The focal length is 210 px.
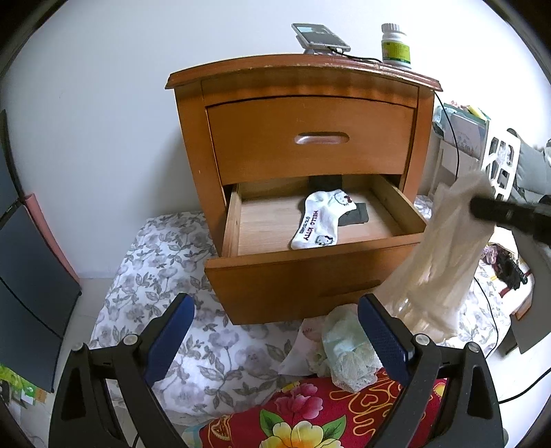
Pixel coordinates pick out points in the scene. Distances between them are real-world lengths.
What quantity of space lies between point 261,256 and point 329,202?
26.2 centimetres

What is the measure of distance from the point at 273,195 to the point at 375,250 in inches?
12.98

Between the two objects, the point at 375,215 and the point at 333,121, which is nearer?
the point at 333,121

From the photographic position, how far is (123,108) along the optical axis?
51.7 centimetres

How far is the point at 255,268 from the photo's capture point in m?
0.236

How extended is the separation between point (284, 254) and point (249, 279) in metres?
0.052

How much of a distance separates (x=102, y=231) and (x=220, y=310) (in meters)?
0.915

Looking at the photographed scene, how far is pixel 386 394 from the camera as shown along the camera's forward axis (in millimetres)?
179

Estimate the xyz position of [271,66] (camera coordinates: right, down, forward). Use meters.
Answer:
(-0.004, -0.237, 0.225)

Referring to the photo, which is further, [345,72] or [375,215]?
[375,215]

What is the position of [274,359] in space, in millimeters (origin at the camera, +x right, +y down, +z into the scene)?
(0, 253, 383)

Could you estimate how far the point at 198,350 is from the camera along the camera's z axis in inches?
15.72

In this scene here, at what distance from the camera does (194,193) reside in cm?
79.2

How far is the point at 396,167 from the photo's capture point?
0.370m

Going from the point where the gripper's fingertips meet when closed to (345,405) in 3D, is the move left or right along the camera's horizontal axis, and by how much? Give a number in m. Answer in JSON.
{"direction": "right", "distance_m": 0.084}

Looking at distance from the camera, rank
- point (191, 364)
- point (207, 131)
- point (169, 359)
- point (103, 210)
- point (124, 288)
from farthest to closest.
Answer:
point (103, 210), point (124, 288), point (191, 364), point (207, 131), point (169, 359)

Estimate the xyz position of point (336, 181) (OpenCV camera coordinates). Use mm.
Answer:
(148, -132, 476)

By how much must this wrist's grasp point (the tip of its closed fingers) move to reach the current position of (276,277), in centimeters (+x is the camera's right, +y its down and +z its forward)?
(0.2, 1.4, 11.9)

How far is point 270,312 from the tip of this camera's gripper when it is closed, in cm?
18.9

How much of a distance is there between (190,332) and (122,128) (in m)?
0.754

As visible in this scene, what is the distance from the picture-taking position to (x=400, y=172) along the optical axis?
377mm

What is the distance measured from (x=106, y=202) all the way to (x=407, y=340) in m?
1.125

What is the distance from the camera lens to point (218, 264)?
0.775ft

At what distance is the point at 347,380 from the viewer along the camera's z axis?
210 millimetres

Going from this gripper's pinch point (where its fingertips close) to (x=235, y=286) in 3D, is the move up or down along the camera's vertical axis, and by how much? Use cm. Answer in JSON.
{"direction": "down", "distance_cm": 2.8}

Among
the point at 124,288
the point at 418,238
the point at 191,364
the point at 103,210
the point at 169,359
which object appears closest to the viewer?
the point at 169,359

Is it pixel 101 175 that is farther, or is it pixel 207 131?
pixel 101 175
